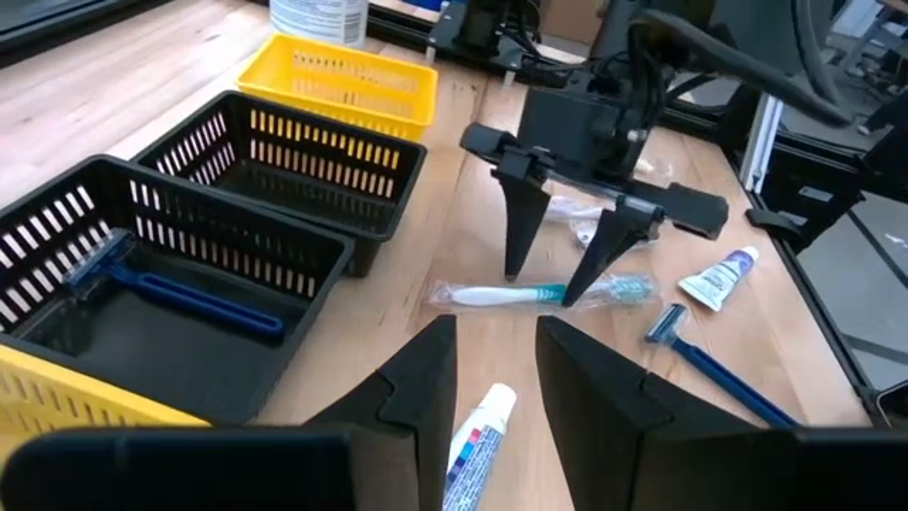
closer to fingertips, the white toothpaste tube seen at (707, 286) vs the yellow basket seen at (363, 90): the white toothpaste tube
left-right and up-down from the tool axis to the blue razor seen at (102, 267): 210 mm to the left, 36 mm down
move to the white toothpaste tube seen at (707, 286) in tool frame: 196 mm to the right, 94 mm down, 252 mm forward
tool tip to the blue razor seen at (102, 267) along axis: 141 mm
